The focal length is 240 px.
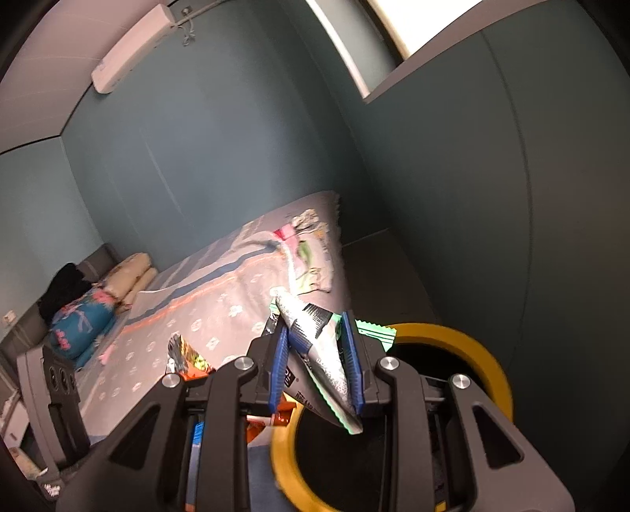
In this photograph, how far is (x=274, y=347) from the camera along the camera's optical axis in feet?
0.30

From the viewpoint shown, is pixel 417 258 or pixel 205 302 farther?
pixel 417 258

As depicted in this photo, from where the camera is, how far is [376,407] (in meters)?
0.07

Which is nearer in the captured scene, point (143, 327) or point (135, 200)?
point (143, 327)

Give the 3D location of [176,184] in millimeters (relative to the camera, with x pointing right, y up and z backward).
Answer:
(-1136, 587, -1683)

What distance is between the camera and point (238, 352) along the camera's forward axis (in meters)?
0.52

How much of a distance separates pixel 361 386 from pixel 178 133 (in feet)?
6.73

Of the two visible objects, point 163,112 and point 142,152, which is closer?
point 163,112

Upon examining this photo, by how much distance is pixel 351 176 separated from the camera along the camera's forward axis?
5.353ft

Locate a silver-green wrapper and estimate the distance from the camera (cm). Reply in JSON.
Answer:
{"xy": [327, 355], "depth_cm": 10.1}

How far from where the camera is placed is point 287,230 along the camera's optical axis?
0.99 meters

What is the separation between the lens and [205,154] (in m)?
1.58

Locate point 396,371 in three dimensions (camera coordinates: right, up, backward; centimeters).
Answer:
(2.7, -3.9, -7.2)

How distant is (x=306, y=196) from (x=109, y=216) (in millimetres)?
2087

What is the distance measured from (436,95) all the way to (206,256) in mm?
1665

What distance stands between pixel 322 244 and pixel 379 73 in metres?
0.69

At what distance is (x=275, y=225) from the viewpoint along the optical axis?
1.38 metres

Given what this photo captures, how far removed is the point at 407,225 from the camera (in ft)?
3.04
